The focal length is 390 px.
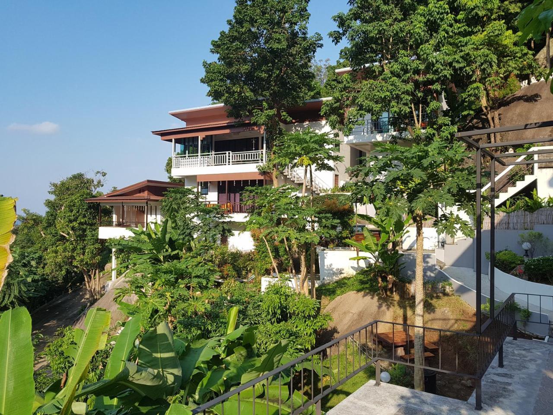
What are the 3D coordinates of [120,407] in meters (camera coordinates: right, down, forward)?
(-1.66, 2.12, 4.16)

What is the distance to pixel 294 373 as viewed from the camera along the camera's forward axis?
798 cm

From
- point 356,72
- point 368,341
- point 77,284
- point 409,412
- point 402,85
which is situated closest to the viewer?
point 409,412

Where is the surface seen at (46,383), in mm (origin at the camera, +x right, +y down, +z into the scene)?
(-5648, 4314, 9617)

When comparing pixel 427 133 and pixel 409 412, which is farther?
pixel 427 133

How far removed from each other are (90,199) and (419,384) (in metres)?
24.3

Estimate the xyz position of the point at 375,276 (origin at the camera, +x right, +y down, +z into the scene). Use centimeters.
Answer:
(370, 257, 1470)

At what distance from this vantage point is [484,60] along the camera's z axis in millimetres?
15523

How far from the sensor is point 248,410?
4840 mm

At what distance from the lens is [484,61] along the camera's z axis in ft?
51.0

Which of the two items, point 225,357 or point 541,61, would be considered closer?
point 225,357

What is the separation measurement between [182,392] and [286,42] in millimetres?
17991

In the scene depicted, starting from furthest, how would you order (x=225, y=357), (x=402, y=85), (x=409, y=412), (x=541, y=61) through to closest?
(x=541, y=61) → (x=402, y=85) → (x=225, y=357) → (x=409, y=412)

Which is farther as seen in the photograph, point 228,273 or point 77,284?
point 77,284

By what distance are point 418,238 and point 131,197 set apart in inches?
802

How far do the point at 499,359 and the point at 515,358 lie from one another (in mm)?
754

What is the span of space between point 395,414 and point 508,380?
97.2 inches

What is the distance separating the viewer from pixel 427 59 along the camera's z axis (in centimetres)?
1500

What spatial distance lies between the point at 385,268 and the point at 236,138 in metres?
15.6

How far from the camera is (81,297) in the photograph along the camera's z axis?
2884 cm

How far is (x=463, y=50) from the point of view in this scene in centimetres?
1534

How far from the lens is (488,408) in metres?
5.12

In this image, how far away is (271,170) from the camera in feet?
68.8
